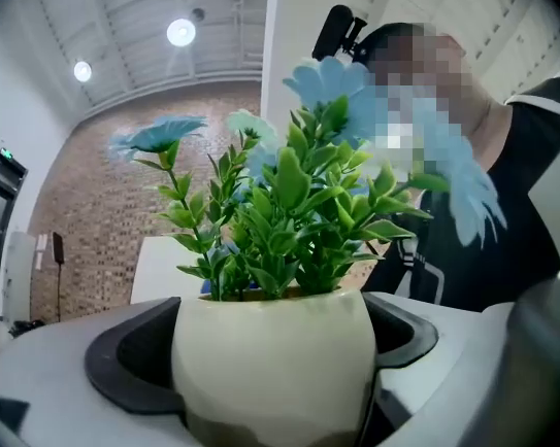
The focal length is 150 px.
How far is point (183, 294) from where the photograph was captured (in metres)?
1.206

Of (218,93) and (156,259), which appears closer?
(156,259)

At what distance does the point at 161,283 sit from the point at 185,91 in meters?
3.991

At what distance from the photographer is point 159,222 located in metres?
1.522

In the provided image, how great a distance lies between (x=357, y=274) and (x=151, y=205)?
2.613 meters

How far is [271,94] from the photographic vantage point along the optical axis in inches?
39.31

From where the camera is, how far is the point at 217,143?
6.695 feet

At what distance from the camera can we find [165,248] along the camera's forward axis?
4.536ft

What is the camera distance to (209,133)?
2.101 metres

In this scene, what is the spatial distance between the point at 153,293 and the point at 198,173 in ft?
4.892

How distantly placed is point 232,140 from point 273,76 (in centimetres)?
141.9

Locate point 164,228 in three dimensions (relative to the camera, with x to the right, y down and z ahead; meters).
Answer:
(-1.307, 0.056, 1.513)

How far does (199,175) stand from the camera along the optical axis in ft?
5.942

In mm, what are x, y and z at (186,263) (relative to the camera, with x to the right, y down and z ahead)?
(-910, 393, 1350)

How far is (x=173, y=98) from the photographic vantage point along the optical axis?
2394 mm
